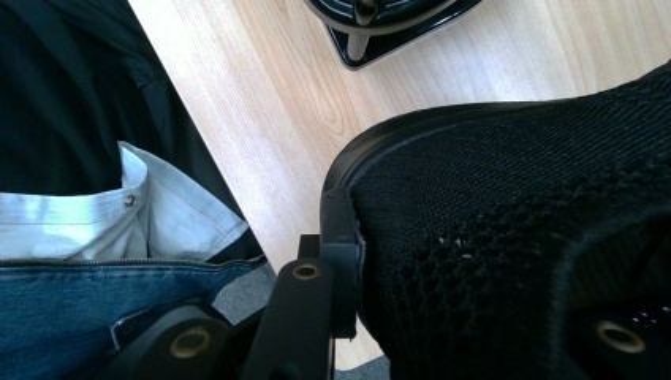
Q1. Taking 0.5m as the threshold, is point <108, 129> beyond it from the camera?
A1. No.

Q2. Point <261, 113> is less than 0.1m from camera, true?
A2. No.

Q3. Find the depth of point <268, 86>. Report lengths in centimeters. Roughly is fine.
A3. 32cm.

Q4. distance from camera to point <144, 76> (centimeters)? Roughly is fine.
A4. 38cm.

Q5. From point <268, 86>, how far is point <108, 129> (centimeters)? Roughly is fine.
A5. 17cm.

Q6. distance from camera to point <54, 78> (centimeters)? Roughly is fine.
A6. 32cm.

